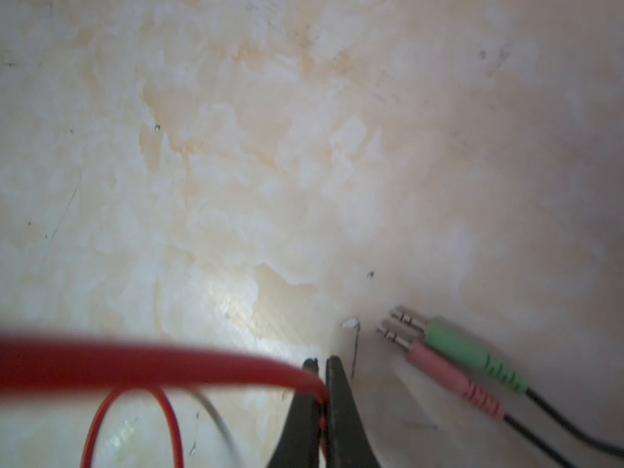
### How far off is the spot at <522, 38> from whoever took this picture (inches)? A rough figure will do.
4 in.

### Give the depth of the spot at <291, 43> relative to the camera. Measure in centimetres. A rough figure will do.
13 cm.

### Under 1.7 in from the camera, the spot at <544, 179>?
No.

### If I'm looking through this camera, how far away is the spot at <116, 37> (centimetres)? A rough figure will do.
17 cm.

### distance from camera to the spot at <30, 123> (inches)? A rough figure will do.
7 in.

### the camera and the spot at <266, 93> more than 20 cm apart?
No.

